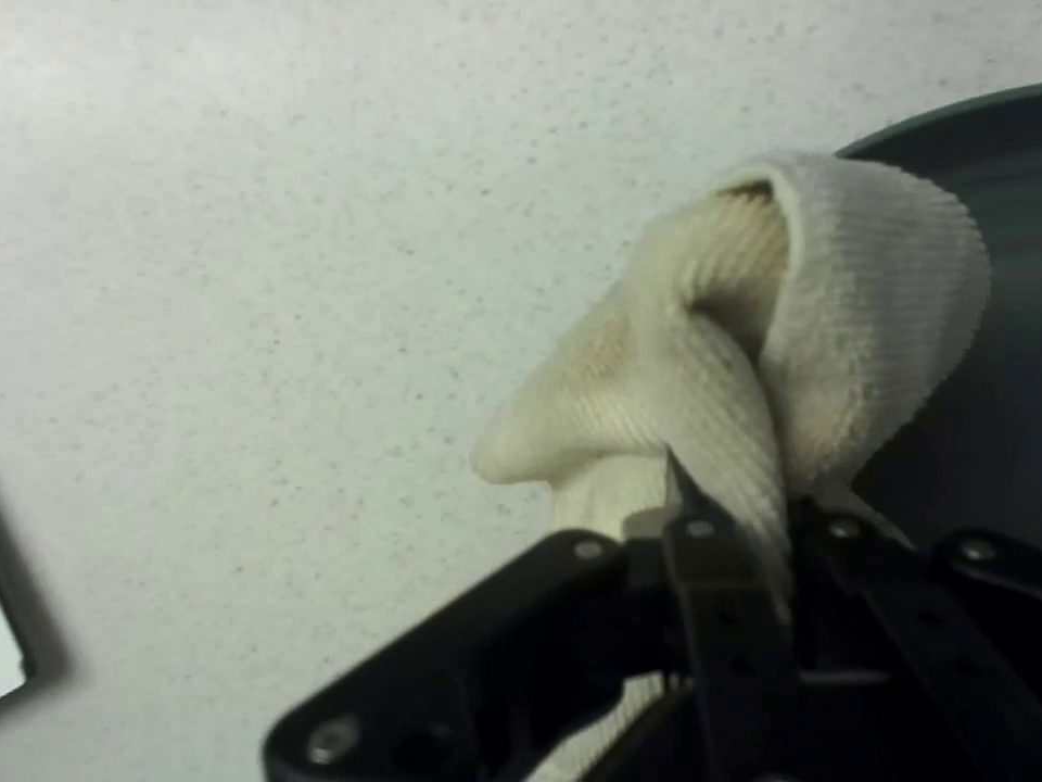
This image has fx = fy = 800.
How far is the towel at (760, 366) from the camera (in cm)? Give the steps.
Actual size ≈ 5.7 cm
Endpoints: (624, 270), (877, 449)
Size in the image = sqrt((877 - 624)^2 + (449 - 270)^2) = 310 px
Depth = focal length * actual size / size in the image = 800 * 5.7 / 310 = 14.7 cm
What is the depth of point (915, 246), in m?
0.140
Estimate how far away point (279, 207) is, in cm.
29.8
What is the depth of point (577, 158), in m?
0.255
